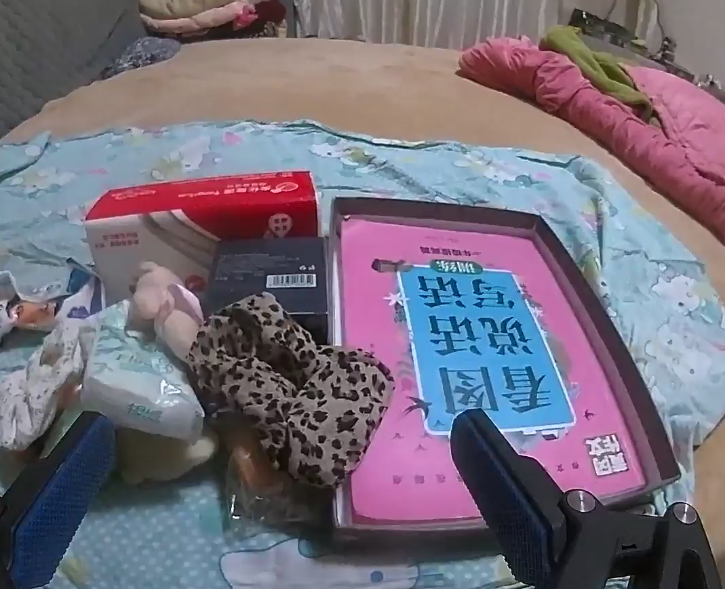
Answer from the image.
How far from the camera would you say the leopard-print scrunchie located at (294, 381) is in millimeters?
About 205 millimeters.
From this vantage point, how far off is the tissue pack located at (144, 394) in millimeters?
About 154 millimeters.
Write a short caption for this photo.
Assorted items on a bed
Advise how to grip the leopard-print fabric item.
Pinch a fold of the fabric gently.
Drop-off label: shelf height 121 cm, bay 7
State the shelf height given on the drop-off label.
The shelf height on the label is 121 cm.
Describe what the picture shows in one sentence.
A gripper reaches over a bed where a pink book lies in a shallow dark tray beside boxes, a small plush toy, a plastic-wrapped pack and a leopard-print fabric item.
